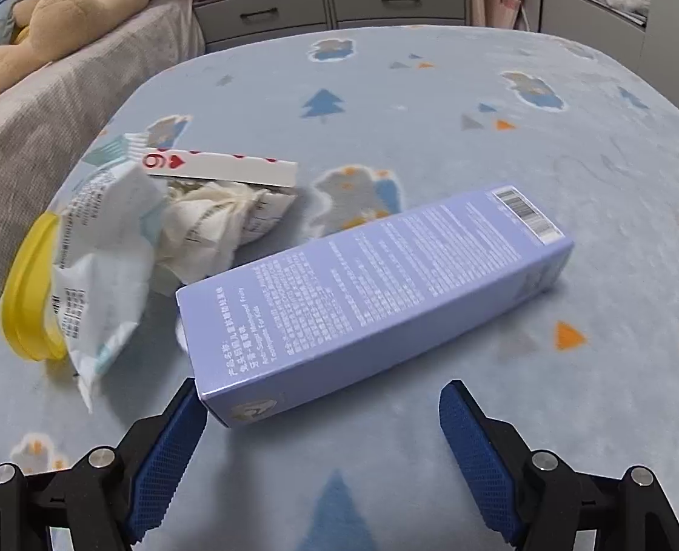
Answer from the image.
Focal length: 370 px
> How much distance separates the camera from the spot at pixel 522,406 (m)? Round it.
~0.12 m
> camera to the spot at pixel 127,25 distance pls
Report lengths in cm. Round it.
~72 cm
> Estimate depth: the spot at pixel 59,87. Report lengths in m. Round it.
~0.50 m
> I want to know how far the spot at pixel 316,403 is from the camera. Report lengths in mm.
~134 mm
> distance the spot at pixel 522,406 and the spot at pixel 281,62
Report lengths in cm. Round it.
~40 cm
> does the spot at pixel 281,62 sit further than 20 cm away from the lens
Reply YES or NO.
YES
